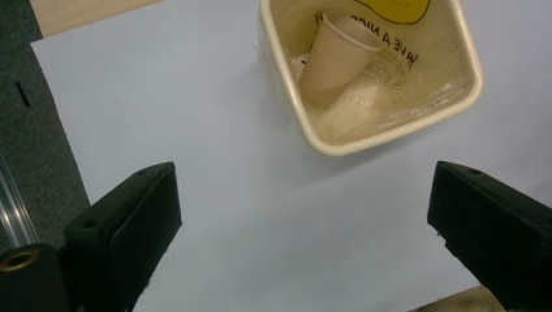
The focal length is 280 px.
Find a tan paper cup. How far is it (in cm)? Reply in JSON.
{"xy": [345, 46], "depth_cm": 27.1}
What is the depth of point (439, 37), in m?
0.248
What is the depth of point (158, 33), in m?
0.357
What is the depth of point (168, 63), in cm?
35.9
